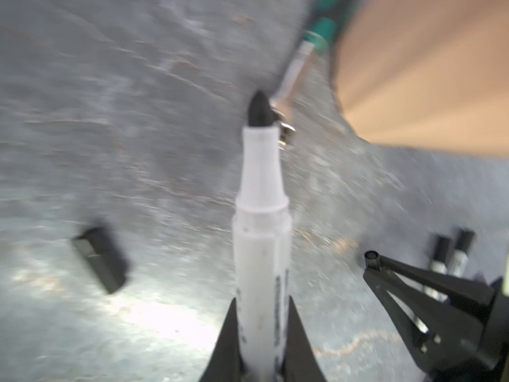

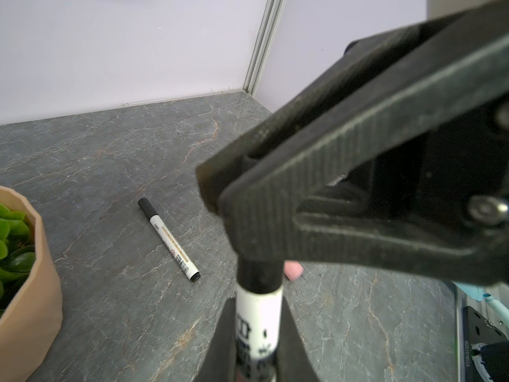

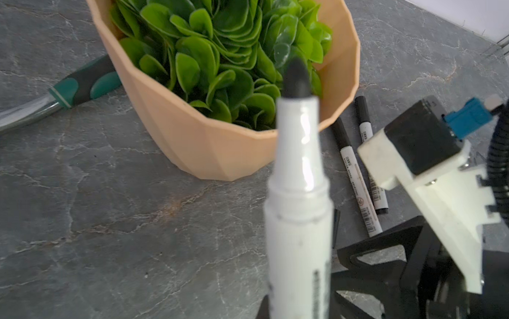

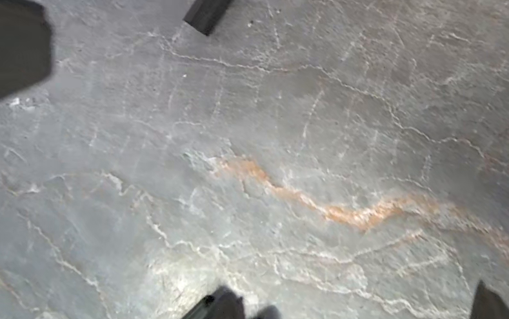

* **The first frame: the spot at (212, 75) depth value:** 0.138 metres
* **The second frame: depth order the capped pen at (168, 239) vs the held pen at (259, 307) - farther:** The capped pen
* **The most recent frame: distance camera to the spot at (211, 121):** 0.220 metres
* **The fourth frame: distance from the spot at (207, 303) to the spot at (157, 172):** 0.060 metres
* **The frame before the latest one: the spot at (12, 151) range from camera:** 0.194 metres
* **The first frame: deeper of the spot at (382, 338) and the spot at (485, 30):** The spot at (382, 338)
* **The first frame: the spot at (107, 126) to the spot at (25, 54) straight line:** 0.042 metres
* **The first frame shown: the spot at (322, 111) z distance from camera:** 0.178 metres
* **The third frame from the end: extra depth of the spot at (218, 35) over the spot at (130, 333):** 0.328 metres
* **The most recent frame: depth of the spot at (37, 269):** 0.249 metres
